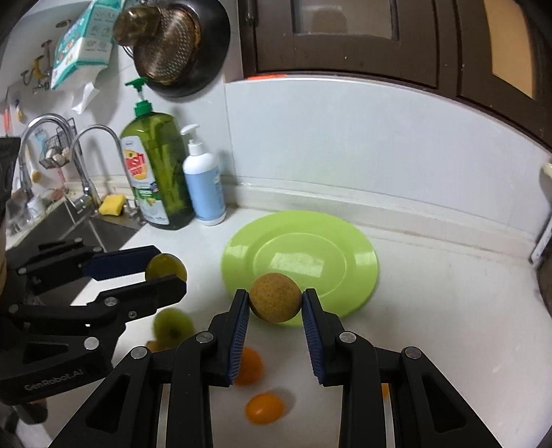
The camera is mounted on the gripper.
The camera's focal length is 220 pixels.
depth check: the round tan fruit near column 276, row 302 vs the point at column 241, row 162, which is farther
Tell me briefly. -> The point at column 241, row 162.
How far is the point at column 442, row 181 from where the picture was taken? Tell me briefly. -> The point at column 442, row 181 sits about 30.0 centimeters away.
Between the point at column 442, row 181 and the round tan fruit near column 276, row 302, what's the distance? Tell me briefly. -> 36.1 centimeters or so.
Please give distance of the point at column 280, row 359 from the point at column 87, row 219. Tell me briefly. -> 69.9 centimeters
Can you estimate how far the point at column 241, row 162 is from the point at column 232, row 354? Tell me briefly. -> It's about 38.5 centimeters.
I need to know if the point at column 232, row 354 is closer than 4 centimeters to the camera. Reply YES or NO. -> NO
